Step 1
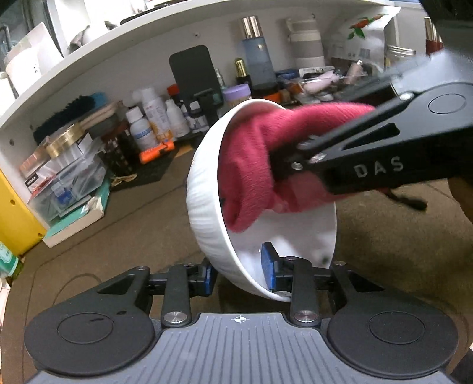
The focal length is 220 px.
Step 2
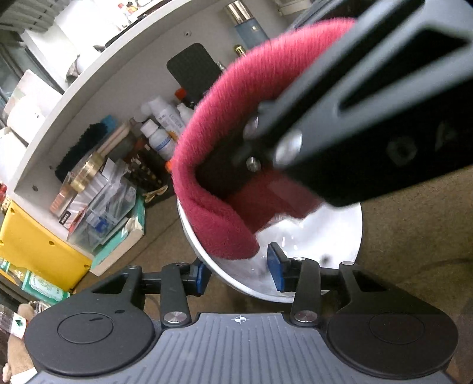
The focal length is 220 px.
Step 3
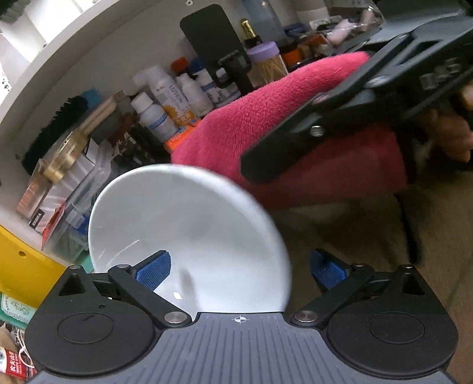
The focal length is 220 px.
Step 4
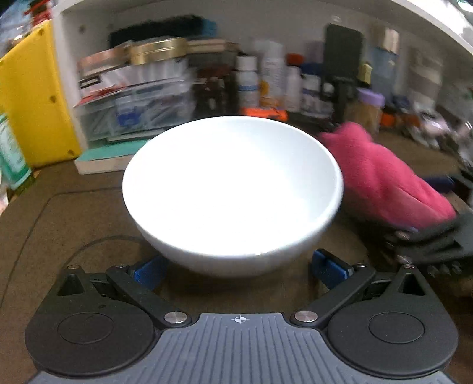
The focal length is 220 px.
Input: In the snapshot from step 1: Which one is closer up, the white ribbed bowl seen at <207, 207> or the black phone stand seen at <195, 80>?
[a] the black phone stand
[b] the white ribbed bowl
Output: [b] the white ribbed bowl
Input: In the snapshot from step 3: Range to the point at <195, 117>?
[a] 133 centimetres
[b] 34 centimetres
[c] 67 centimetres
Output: [b] 34 centimetres
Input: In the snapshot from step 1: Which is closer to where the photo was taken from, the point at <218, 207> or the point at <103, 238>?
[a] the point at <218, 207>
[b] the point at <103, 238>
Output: [a] the point at <218, 207>
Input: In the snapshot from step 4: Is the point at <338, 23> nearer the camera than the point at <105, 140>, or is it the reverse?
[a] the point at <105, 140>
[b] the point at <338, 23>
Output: [a] the point at <105, 140>
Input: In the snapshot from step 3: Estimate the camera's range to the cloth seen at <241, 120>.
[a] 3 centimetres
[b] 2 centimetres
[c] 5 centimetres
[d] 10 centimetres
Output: [d] 10 centimetres
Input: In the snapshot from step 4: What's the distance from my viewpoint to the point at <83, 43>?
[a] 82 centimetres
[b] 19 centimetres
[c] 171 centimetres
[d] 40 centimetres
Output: [b] 19 centimetres
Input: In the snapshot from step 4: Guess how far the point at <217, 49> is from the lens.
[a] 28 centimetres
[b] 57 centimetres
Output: [a] 28 centimetres
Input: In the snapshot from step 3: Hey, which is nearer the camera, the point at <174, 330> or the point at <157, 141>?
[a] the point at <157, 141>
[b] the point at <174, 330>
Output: [b] the point at <174, 330>
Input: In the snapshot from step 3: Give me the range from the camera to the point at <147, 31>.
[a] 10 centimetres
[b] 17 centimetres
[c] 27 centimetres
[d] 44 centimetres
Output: [c] 27 centimetres
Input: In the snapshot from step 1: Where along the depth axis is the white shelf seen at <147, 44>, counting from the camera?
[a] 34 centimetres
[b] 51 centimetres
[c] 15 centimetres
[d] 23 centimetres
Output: [a] 34 centimetres
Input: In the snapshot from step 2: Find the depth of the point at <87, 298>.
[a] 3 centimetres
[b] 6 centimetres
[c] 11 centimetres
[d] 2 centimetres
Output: [b] 6 centimetres
